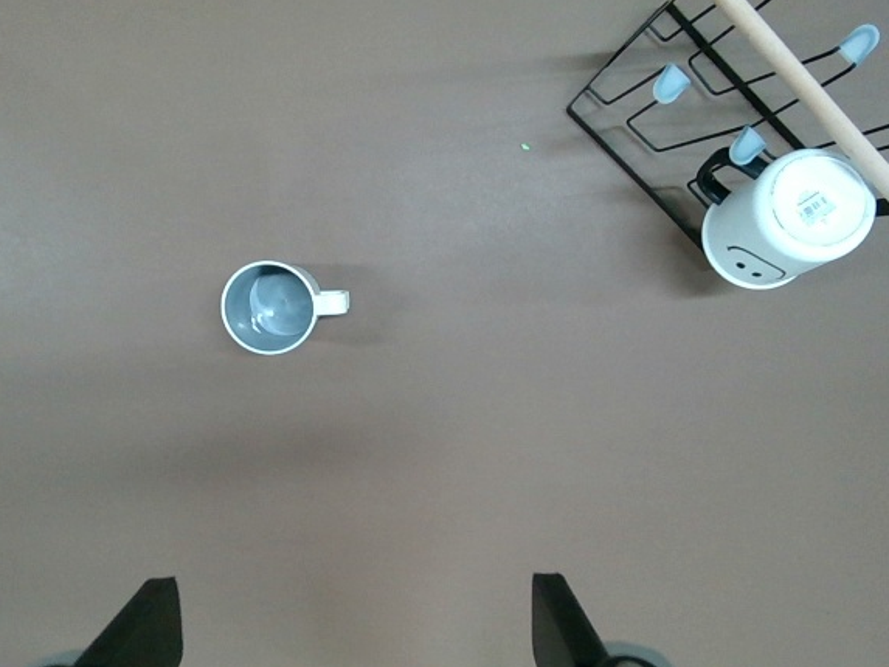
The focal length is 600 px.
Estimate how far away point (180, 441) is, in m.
0.65
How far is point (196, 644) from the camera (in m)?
0.69
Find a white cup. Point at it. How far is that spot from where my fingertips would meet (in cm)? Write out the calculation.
Where the fingertips would meet: pixel (356, 587), depth ≈ 16.4 cm
White cup: pixel (792, 221), depth ≈ 44.2 cm
Ahead = object depth - fingertip depth = 44.2 - 16.4 = 27.8 cm
Right of the fingertips ≈ 30.5 cm
Down from the fingertips ≈ -16.9 cm
Distance = √(ahead² + right² + down²) = √(27.8² + 30.5² + (-16.9)²) = 44.6 cm
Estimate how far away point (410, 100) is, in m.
0.57
